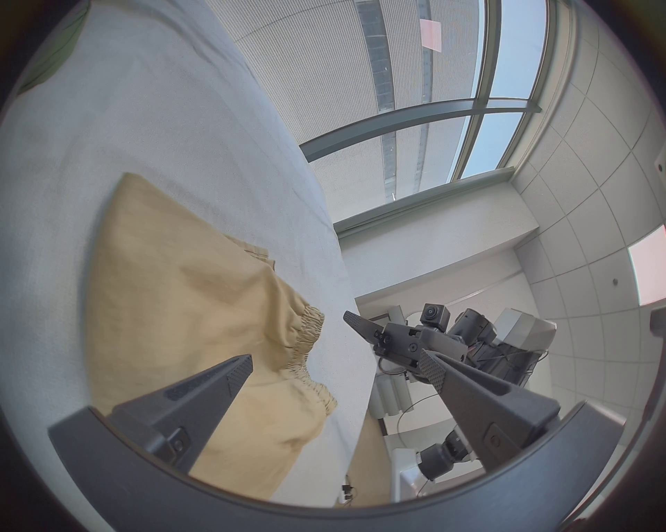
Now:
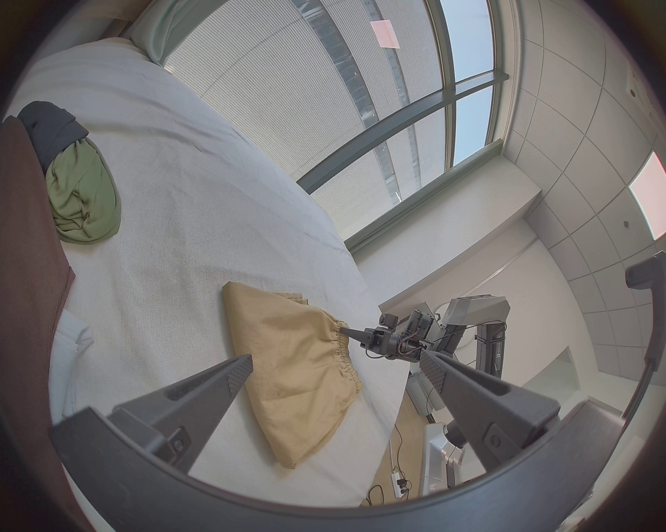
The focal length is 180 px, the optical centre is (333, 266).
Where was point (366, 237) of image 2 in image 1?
[352, 226]
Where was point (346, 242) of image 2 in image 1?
[333, 224]
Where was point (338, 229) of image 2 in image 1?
[328, 208]
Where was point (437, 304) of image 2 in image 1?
[410, 311]
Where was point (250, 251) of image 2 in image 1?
[206, 167]
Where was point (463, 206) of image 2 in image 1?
[459, 220]
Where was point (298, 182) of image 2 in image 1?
[298, 145]
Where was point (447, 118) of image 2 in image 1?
[469, 129]
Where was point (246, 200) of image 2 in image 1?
[230, 118]
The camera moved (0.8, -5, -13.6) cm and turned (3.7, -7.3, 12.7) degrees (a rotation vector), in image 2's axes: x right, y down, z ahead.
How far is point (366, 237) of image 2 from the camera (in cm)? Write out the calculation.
Same point in image 1: (352, 226)
Lens distortion: small
With the camera's turn undone = (352, 226) rotated by (-3.7, 7.3, -12.7) degrees = (367, 232)
Shift in y = 232 - 237 = -5 px, too small to triangulate
Depth by eye ~ 208.4 cm
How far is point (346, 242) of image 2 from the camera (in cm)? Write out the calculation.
Same point in image 1: (333, 224)
Lens distortion: small
With the camera's turn undone = (333, 224) rotated by (-3.7, 7.3, -12.7) degrees = (348, 234)
Shift in y = 234 - 242 = -8 px, too small to triangulate
Depth by eye ~ 211.9 cm
